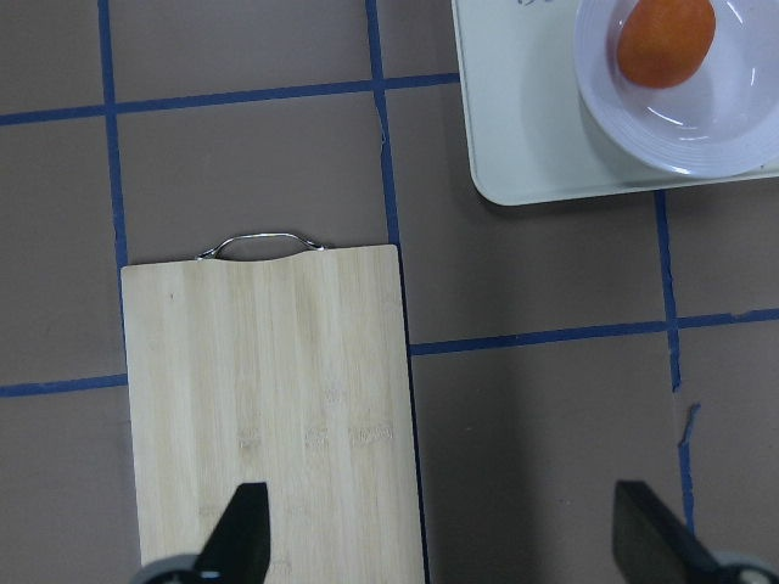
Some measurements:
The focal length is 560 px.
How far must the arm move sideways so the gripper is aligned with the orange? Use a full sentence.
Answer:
Laterally, the orange lies away from the gripper tips by 199 millimeters right.
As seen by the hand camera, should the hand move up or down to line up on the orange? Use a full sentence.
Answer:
For the fingers to point right at the orange, the wrist-cam view says move up.
